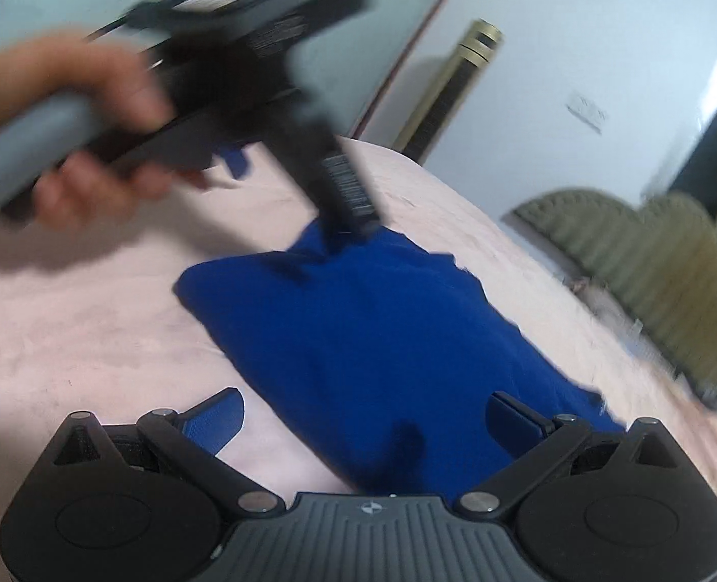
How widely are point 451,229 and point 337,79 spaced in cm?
94.9

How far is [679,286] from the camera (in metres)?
1.119

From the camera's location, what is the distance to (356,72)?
123.8cm

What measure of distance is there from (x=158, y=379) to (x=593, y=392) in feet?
1.329

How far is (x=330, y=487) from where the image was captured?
0.469ft

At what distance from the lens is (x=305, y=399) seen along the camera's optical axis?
0.168 meters

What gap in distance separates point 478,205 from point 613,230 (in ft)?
1.858

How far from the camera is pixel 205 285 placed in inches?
7.25

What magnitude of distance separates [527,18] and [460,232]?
4.246 feet

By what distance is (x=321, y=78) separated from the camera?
1110 millimetres

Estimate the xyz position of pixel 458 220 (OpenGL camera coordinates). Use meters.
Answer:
(0.163, 0.116, -0.594)

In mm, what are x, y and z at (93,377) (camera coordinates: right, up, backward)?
(-108, -34, -122)

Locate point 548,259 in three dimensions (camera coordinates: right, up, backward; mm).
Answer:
(766, 134, -1387)

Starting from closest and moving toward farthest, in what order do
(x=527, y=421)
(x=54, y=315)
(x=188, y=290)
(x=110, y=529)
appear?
(x=110, y=529), (x=527, y=421), (x=54, y=315), (x=188, y=290)

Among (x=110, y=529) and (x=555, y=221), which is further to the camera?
(x=555, y=221)

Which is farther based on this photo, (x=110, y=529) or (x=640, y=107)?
(x=640, y=107)

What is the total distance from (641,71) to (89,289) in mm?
1754

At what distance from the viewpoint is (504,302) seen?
415mm

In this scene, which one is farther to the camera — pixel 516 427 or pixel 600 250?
pixel 600 250

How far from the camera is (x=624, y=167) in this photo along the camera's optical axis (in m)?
1.151

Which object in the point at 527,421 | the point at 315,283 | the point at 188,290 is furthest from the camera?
the point at 315,283

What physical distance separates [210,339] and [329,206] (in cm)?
8.9

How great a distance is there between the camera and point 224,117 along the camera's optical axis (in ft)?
0.524
